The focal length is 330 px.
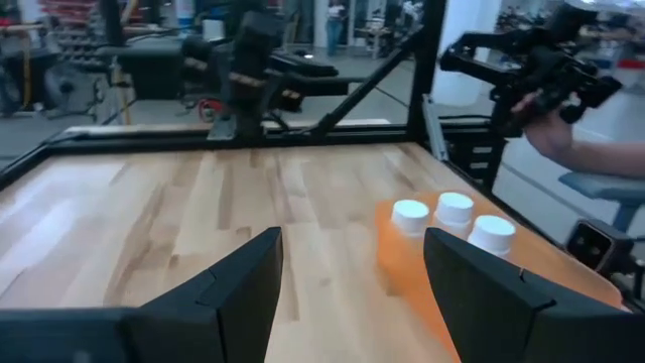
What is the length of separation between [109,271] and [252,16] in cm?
38.8

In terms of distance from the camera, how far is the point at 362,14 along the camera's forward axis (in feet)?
10.280

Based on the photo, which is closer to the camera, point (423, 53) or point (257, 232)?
point (257, 232)

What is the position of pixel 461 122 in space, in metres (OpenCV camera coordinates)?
(0.322, -0.148, 0.772)

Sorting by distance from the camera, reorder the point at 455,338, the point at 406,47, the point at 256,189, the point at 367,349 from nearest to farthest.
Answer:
the point at 455,338
the point at 367,349
the point at 256,189
the point at 406,47

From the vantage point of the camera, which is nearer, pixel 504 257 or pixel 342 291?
pixel 504 257

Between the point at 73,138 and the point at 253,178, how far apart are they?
1.453 feet

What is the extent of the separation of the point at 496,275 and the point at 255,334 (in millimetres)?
57

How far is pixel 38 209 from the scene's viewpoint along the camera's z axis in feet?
1.651

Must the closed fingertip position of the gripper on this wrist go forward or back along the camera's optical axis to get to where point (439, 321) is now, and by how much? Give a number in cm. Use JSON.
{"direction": "forward", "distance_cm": 19.7}

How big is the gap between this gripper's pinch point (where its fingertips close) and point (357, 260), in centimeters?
30.6

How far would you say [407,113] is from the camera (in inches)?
28.99

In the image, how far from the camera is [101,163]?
65.6 cm

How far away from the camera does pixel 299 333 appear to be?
31.2cm

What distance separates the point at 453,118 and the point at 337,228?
47.7 centimetres

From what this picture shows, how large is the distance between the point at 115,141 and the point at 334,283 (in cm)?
59.9

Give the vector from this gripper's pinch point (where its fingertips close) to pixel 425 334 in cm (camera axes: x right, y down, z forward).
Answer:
(8.6, 12.4, 20.2)

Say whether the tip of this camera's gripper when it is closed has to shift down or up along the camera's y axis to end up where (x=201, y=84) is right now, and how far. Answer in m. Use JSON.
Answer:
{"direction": "up", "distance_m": 0.169}

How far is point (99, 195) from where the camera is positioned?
21.45 inches

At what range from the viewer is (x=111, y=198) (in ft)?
1.757

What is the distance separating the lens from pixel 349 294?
35.6 centimetres

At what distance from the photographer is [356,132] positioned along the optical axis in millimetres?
752

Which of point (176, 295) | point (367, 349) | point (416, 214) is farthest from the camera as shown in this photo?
point (416, 214)

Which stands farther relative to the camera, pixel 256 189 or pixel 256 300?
pixel 256 189

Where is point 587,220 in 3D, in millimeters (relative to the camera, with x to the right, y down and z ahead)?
(292, 39, 360)

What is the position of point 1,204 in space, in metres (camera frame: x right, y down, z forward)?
(-0.513, 0.030, 0.512)

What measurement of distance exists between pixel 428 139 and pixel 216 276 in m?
0.721
